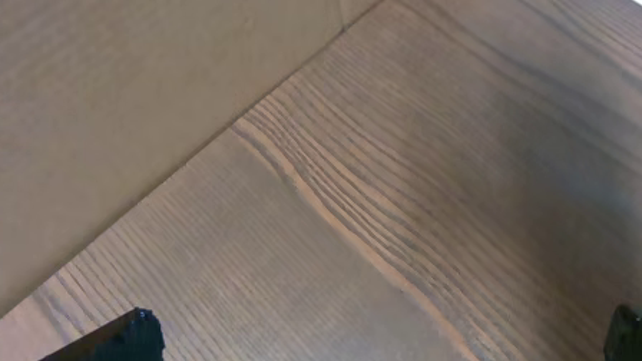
Query: quick check: the cardboard-coloured wall at x=112, y=37 or pixel x=370, y=6 closer to cam? Reply in plain English.
Result: The nearer one is the cardboard-coloured wall at x=112, y=37.
Query: Less than 20 cm between the lens and pixel x=244, y=121? (yes/no)
Result: No
Query: which of pixel x=118, y=208 and pixel x=75, y=16 does the camera see from farther away
Reply in plain English.
Result: My answer is pixel x=118, y=208.
